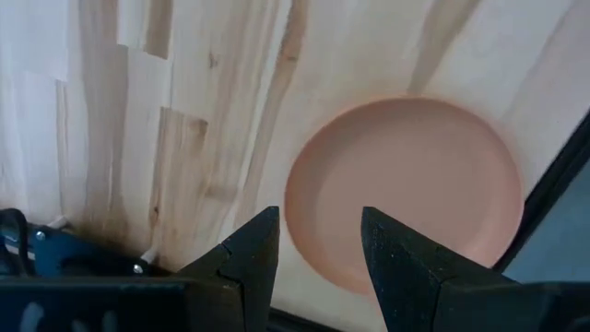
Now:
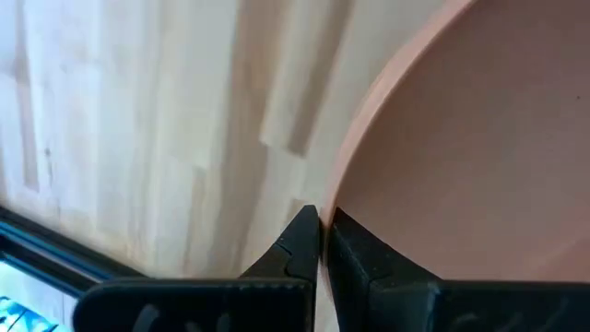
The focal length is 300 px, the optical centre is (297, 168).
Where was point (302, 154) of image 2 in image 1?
[164, 55]
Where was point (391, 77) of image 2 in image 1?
moved
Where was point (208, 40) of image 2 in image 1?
out of view
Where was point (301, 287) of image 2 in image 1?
on the gripper
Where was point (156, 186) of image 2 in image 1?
[13, 110]
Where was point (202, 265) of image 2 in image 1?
[80, 199]
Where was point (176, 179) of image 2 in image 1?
[35, 98]
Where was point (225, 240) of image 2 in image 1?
[100, 165]
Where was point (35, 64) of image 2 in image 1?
out of view
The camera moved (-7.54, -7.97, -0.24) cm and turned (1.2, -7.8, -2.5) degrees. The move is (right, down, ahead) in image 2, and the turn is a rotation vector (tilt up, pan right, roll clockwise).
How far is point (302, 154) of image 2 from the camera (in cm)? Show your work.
In image 1: (164, 55)
Lens distortion: small
With the camera's turn undone = (164, 55) rotated by (-1.2, 7.8, 2.5) degrees = (216, 63)
Parallax in y = 63 − 154 = -91 px
Pixels from centre = 63 − 168 = -105 px
Depth = (focal length × move down − pixels from centre × move ahead) ÷ parallax = (300 × (-7.97) − (-105) × (-0.24)) ÷ (-91) = (-2391 − 25.2) ÷ (-91) = -2416.2 ÷ (-91) = 26.6 cm
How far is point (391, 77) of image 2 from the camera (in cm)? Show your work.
In image 1: it moved, so can't triangulate
Depth ≈ 8.1 cm
